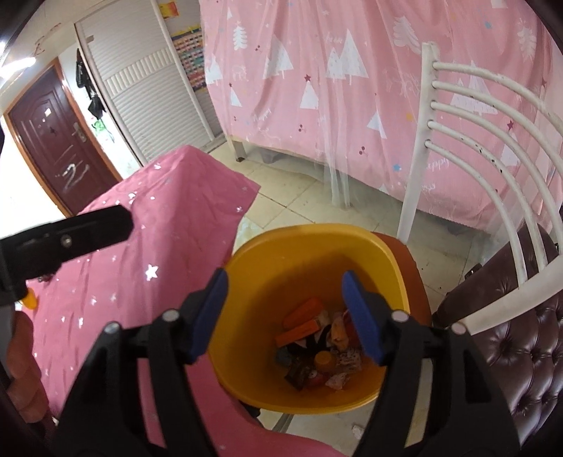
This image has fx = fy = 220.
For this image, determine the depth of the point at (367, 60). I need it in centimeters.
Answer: 60.3 centimeters.
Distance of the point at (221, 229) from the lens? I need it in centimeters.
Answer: 29.3 centimeters.
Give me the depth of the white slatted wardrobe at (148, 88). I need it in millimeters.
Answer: 1355 millimeters.
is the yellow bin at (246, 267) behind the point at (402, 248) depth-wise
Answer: No.
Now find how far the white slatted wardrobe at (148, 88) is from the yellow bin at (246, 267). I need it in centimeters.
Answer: 200.5 centimeters.
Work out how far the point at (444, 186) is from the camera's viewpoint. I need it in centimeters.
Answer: 63.1 centimeters.
